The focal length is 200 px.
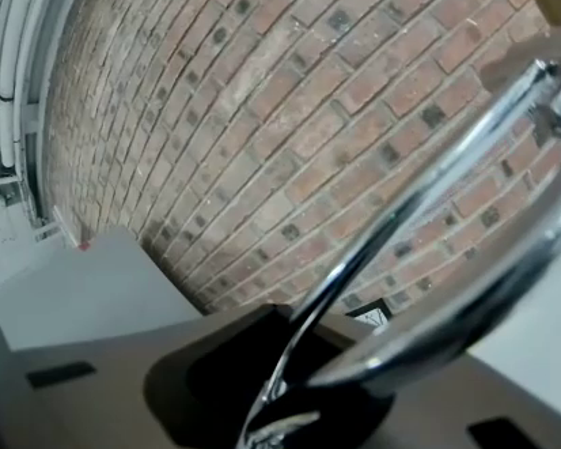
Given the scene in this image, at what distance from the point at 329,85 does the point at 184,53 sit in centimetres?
33.7

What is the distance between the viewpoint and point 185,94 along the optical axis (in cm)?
38.5

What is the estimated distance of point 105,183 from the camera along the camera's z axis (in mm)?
613

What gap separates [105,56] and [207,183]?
57.4 centimetres

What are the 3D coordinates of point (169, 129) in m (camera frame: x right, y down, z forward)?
(-0.277, -0.231, 0.437)

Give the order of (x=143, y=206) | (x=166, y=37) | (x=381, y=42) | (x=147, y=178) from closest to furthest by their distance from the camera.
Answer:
1. (x=381, y=42)
2. (x=166, y=37)
3. (x=147, y=178)
4. (x=143, y=206)

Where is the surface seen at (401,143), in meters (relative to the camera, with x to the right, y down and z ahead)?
(0.210, -0.136, 0.310)

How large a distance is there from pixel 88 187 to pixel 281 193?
2.828 feet

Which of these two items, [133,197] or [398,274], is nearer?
[398,274]

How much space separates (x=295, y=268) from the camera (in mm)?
488

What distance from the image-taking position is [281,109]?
1.134ft

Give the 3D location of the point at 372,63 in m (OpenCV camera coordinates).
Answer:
(0.158, -0.264, 0.267)

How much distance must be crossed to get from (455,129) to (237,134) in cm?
41.2

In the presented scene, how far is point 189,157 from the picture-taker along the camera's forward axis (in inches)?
17.75

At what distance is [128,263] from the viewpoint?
19.62 inches

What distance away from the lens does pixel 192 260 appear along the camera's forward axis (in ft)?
1.97

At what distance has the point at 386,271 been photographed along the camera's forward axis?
0.42 meters

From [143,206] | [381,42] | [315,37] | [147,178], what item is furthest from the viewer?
[143,206]

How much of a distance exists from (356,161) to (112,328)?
64.9 centimetres

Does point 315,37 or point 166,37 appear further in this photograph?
point 166,37

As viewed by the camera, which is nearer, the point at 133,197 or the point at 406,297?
the point at 406,297

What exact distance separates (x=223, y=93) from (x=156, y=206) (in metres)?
0.39

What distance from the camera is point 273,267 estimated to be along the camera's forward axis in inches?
19.97
